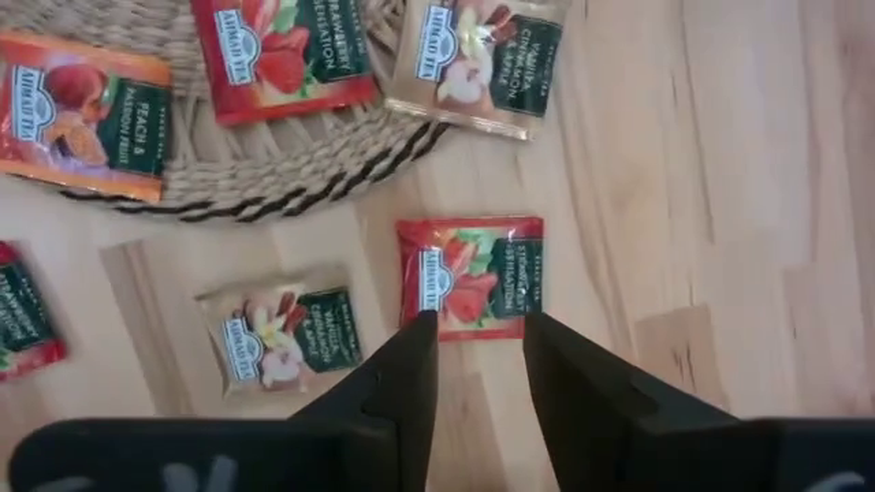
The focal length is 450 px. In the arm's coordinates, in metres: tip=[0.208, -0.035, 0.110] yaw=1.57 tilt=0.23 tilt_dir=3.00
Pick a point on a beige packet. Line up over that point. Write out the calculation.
Beige packet: at (279, 335)
Spot straight below the gripper: (453, 256)
Error right in the picture: about -0.086 m
Error up in the picture: about -0.039 m
Picture right, in the arm's axes = (cos(yaw), sin(yaw)) = (cos(1.57), sin(1.57)) = (0.001, 1.000)
Picture up, in the arm's axes = (-sin(yaw), cos(yaw)) = (-1.000, 0.001)
Move = error right * picture right + error up * picture up = -0.086 * (0.001, 1.000) + (-0.039) * (-1.000, 0.001) = (0.039, -0.086) m
New position = tip + move = (0.208, -0.035) + (0.039, -0.086) = (0.247, -0.121) m
Distance to move = sqrt(0.039^2 + (-0.086)^2) = 0.094 m
Lined up to begin with (within 0.02 m)? 0.094 >= 0.02, so no
